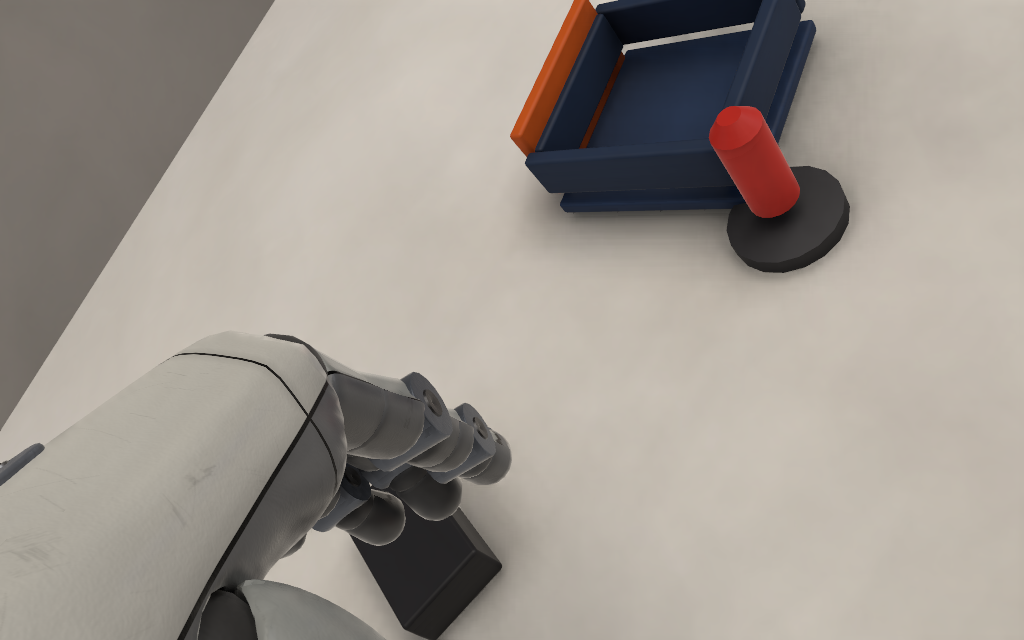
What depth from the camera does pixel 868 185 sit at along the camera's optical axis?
37.3 centimetres

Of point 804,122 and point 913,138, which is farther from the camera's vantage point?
point 804,122

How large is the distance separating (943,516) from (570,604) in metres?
0.142

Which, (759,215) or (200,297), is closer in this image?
(759,215)

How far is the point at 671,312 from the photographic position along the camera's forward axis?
396mm

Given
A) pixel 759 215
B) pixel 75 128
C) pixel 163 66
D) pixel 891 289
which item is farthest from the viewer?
pixel 163 66

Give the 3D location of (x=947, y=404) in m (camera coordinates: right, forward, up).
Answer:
(0.153, 0.306, -0.030)

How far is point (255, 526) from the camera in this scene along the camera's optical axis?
0.104 m

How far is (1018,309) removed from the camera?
0.310 metres

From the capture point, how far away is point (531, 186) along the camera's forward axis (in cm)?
50.1

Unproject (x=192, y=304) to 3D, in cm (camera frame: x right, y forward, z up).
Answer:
(-24.0, 65.5, 1.2)

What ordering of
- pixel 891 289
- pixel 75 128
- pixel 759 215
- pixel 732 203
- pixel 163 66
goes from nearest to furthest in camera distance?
pixel 891 289, pixel 759 215, pixel 732 203, pixel 75 128, pixel 163 66

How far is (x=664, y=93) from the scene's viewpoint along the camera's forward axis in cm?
46.0

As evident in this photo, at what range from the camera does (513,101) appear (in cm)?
55.7

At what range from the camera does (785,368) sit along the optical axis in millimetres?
349

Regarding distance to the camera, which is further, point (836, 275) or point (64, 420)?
point (64, 420)

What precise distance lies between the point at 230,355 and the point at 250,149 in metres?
0.658

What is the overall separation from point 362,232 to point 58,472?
48.9 centimetres

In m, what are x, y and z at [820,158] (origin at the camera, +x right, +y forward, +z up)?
(0.140, 0.395, 0.073)

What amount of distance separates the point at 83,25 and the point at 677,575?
6.186ft

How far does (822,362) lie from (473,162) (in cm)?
27.7

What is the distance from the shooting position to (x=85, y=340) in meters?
0.726

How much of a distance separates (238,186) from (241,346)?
0.624 metres
